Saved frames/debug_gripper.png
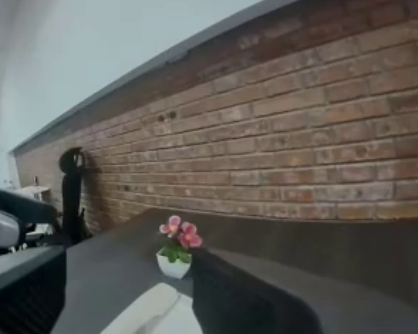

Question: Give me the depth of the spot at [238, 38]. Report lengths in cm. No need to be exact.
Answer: 71 centimeters

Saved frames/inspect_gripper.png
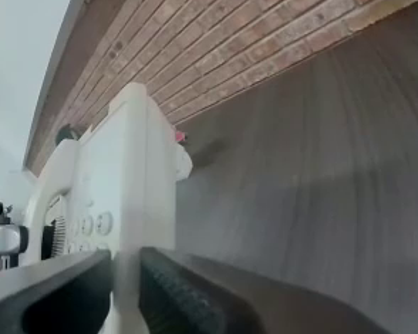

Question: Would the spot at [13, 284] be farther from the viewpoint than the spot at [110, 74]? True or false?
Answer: false

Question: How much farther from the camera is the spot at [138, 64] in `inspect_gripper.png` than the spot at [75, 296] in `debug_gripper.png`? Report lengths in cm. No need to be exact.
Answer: 38 centimeters

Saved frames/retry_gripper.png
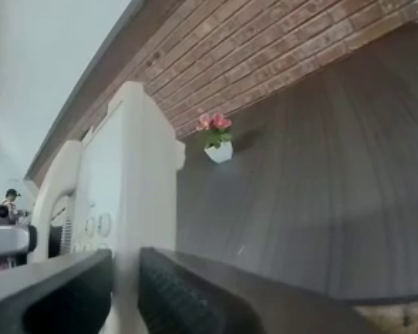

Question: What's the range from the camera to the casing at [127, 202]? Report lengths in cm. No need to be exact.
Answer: 12 centimeters

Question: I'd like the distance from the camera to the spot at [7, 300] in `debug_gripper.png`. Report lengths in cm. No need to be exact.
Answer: 4 centimeters

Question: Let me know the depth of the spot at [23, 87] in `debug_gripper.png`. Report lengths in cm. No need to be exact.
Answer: 164 centimeters

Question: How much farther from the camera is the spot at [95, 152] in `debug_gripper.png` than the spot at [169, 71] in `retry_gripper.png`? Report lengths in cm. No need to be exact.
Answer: 32 centimeters

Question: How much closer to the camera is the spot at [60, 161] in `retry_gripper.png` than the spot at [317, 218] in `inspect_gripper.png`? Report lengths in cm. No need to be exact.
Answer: 13 centimeters

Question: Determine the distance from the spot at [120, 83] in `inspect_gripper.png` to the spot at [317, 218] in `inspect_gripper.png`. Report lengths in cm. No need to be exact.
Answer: 98 centimeters

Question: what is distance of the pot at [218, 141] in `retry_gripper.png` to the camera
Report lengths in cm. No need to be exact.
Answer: 67 centimeters

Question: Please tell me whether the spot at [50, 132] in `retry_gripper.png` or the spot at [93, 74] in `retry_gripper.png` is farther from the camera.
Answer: the spot at [50, 132] in `retry_gripper.png`

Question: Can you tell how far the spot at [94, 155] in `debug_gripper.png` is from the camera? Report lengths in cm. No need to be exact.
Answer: 136 centimeters

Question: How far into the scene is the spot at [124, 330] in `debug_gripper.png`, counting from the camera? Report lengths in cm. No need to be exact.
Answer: 29 centimeters

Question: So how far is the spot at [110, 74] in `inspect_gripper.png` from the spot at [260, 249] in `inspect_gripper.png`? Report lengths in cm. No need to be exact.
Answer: 99 centimeters

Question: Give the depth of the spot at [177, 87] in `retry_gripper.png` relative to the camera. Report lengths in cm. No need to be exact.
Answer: 106 centimeters

